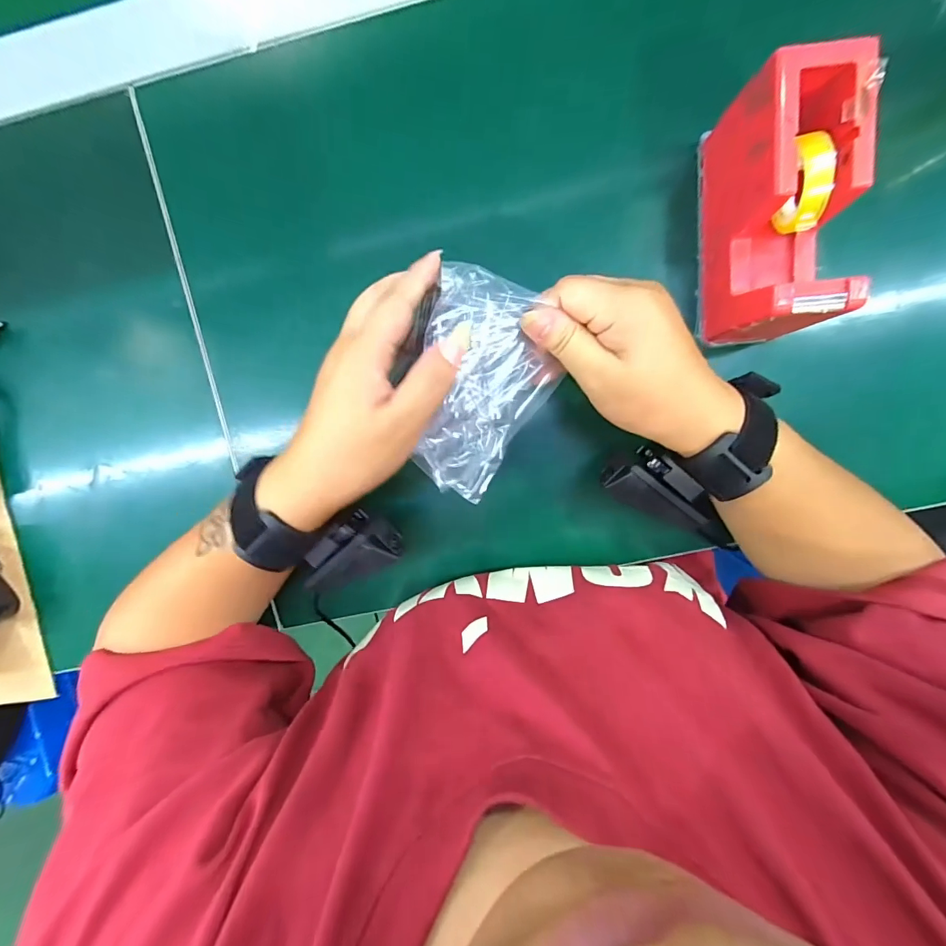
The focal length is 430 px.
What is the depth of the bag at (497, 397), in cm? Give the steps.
Edges: (515, 283), (457, 494)
Actual size: about 11.9 cm
Apparent size = sqrt((515 - 457)^2 + (494 - 283)^2) = 219 px
Depth = focal length * actual size / apparent size = 430 * 11.9 / 219 = 23.4 cm
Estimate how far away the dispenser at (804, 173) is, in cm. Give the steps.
Edges: (788, 45), (788, 335)
Actual size: about 16.6 cm
Apparent size = 335 - 45 = 290 px
Depth = focal length * actual size / apparent size = 430 * 16.6 / 290 = 24.6 cm
